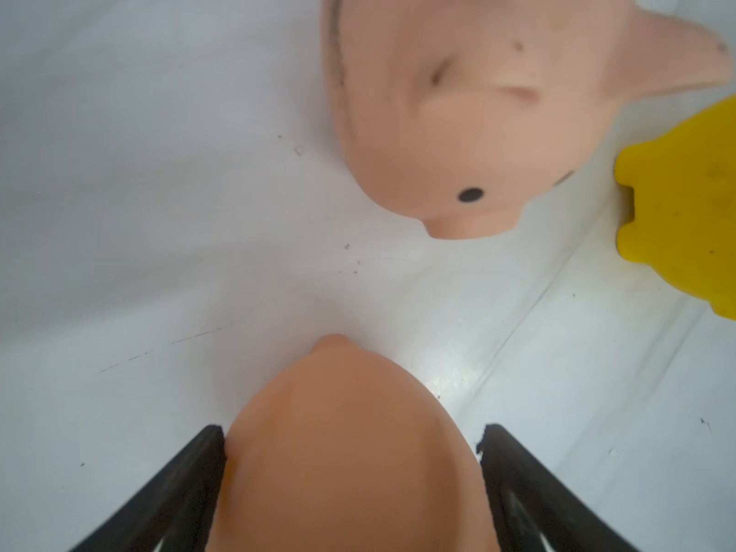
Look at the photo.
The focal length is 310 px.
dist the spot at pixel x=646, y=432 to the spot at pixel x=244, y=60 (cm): 35.7
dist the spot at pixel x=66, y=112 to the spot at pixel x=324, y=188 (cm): 11.4
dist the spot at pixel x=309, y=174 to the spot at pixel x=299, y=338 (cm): 8.1
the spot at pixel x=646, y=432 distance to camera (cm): 24.8
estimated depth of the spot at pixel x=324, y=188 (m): 0.159
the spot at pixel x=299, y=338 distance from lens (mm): 164
